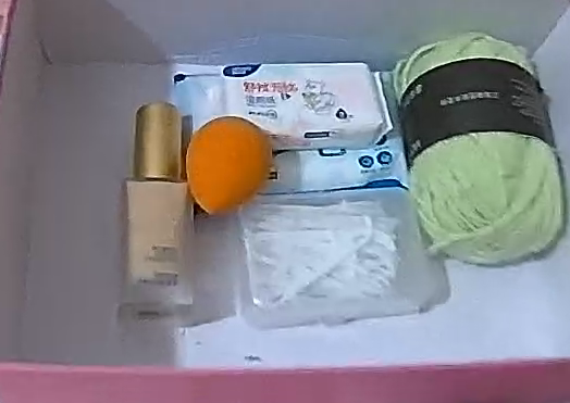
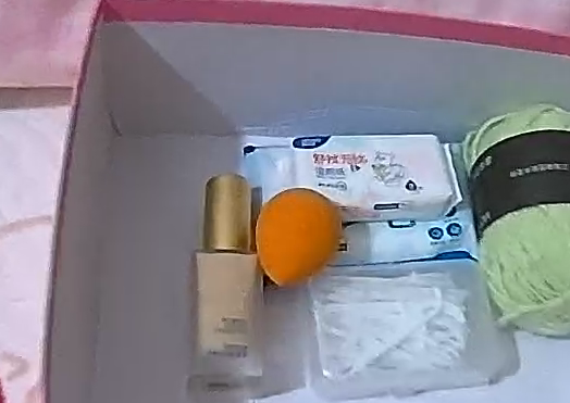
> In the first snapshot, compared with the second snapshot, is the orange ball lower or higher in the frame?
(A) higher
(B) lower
A
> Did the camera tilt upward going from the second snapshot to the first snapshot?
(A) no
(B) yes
A
